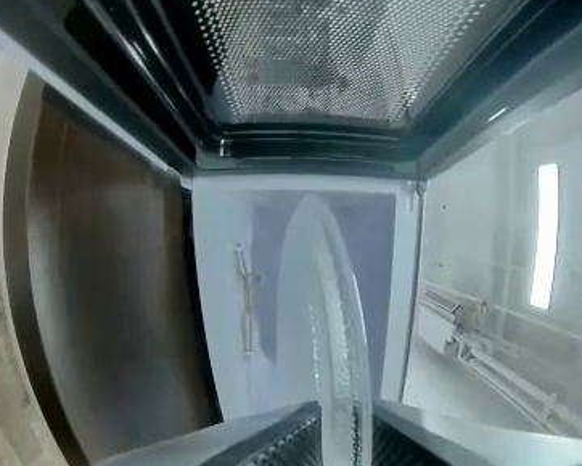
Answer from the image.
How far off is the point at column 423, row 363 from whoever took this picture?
Looks like 272.3cm.
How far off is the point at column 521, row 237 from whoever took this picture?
Looks like 216.4cm.
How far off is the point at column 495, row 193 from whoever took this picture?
Looks like 266.4cm.
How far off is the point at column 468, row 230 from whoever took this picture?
Looks like 316.4cm.
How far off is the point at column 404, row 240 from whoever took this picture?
Looks like 24.1cm.
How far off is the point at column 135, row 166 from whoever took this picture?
Looks like 18.6cm.
